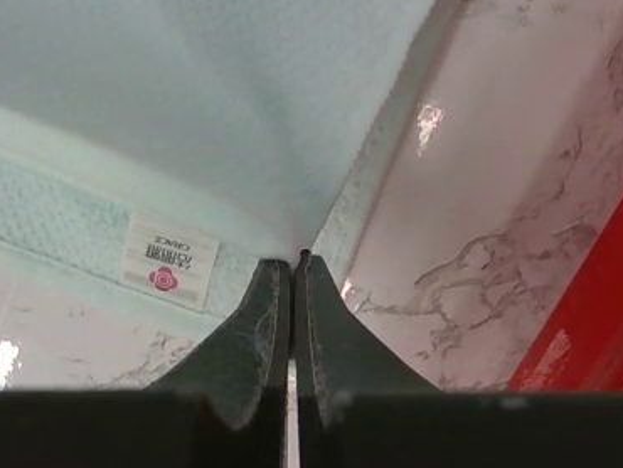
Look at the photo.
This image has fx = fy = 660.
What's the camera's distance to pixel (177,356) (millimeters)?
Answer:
About 236 millimetres
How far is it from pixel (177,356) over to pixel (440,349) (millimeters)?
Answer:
About 91 millimetres
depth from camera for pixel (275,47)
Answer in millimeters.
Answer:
About 189 millimetres
